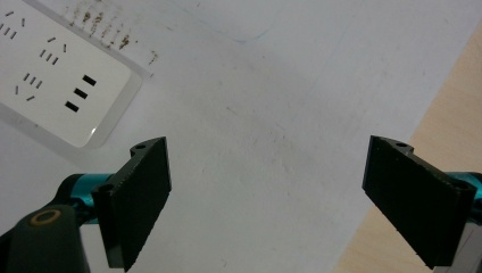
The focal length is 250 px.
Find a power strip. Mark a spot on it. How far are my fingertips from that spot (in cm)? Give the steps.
Where the fingertips would meet: pixel (260, 150), depth: about 11.2 cm
Power strip: pixel (69, 88), depth: about 21.8 cm
Forward = object depth - fingertip depth = 21.8 - 11.2 = 10.6 cm
Right of the fingertips: about -16.0 cm
Down from the fingertips: about -4.9 cm
Straight-line distance = sqrt(forward^2 + right^2 + down^2) = sqrt(10.6^2 + (-16.0)^2 + (-4.9)^2) = 19.8 cm
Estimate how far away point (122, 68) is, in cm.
22.0
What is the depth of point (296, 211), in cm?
25.6
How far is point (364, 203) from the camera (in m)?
0.260
